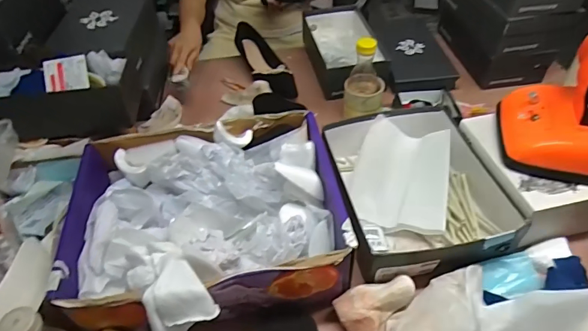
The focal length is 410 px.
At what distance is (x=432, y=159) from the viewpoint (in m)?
0.785

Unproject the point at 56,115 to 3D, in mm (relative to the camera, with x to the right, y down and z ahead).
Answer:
(-464, -98, 809)

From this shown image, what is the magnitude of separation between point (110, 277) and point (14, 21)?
1.948 ft

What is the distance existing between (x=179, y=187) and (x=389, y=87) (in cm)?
56.7

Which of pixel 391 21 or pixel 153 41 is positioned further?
pixel 391 21

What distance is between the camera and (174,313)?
1.743 feet

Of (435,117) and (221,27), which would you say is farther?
(221,27)

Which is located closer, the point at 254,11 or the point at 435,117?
the point at 435,117

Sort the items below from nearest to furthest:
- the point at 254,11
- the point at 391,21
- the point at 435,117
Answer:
1. the point at 435,117
2. the point at 254,11
3. the point at 391,21

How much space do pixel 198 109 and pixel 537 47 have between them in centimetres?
83.0

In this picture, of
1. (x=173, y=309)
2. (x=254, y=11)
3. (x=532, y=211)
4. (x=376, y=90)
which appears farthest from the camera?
(x=254, y=11)

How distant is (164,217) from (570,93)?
2.314 feet

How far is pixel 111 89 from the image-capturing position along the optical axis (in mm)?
804

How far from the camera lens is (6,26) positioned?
82.8 centimetres

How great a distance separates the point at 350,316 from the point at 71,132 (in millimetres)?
613

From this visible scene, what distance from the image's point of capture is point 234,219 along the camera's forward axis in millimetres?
691

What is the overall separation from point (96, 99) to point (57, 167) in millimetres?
149

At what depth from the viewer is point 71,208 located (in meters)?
0.637

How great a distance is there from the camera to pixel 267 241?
62.6cm

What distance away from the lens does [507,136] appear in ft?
2.296

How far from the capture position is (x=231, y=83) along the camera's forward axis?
1.102 m

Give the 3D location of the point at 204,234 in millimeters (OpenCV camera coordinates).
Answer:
(-137, 107, 639)

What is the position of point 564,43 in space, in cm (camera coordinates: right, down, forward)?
(61.6, -27.8, 94.5)
